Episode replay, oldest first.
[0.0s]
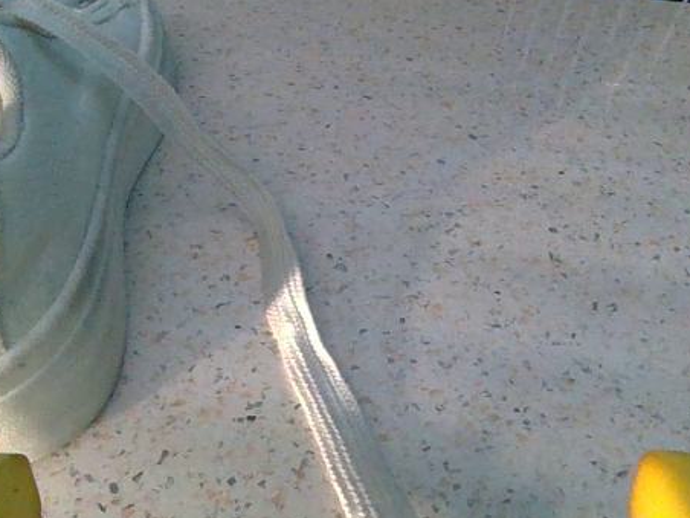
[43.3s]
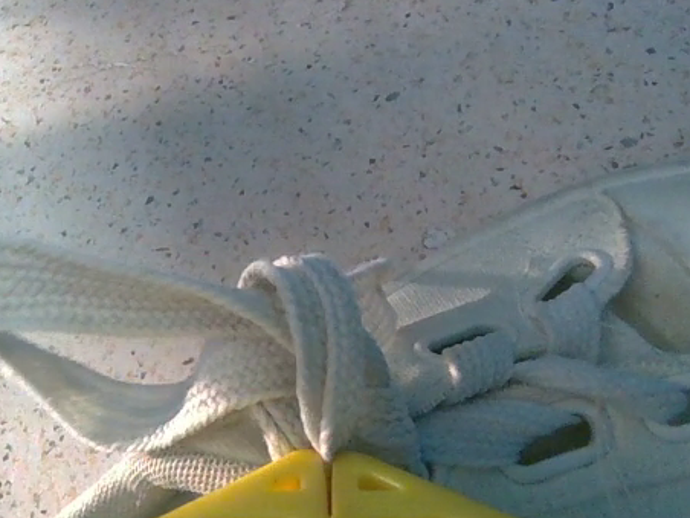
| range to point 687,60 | 0.209 metres |
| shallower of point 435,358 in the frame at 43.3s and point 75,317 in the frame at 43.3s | point 75,317 in the frame at 43.3s |
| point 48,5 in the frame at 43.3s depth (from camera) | 0.315 metres |
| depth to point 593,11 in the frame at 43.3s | 0.227 metres |
